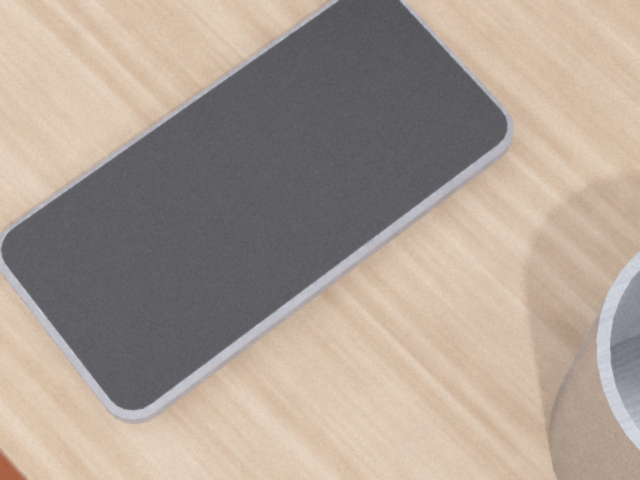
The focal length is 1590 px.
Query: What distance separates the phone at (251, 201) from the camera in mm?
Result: About 450 millimetres
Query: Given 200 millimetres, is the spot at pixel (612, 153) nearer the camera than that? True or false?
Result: False
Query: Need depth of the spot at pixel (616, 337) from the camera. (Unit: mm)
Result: About 432 millimetres
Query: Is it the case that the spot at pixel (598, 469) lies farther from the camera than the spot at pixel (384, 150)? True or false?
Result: False
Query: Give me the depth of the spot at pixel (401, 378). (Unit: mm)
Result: About 440 millimetres
